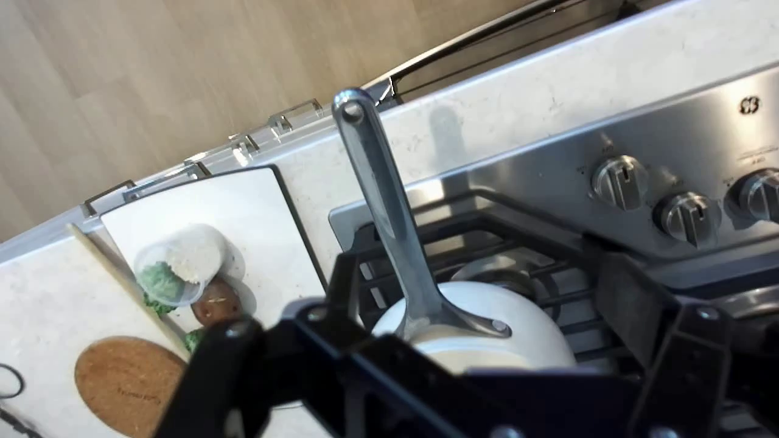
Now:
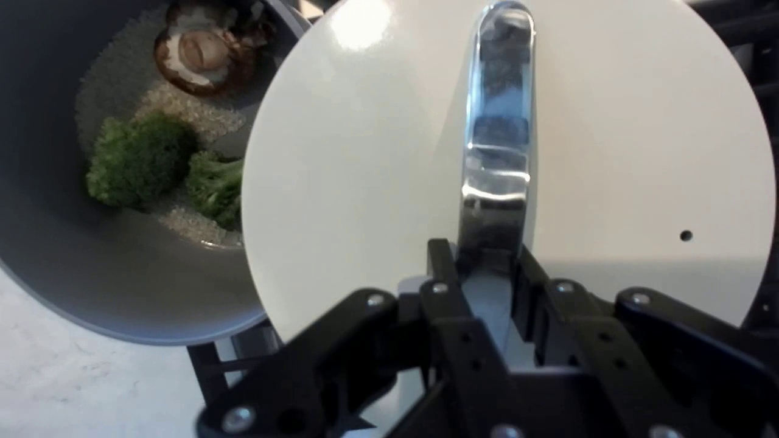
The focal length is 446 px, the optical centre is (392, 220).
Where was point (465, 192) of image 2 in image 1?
out of view
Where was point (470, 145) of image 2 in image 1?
out of view
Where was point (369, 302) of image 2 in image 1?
on the gripper
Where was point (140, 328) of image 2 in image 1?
out of view
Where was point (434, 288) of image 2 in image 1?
on the gripper
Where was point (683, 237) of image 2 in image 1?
out of view
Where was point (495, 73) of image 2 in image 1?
out of view
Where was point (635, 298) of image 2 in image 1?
on the gripper
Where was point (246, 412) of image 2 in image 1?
on the gripper
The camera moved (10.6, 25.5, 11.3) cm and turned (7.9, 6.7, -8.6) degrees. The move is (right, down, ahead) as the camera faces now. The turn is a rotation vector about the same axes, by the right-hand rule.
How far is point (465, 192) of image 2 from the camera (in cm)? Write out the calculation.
Match in image 1: out of view, so can't triangulate
Estimated depth ≈ 15.5 cm
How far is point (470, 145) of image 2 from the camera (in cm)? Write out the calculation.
Match in image 1: out of view, so can't triangulate
Estimated depth ≈ 15.5 cm
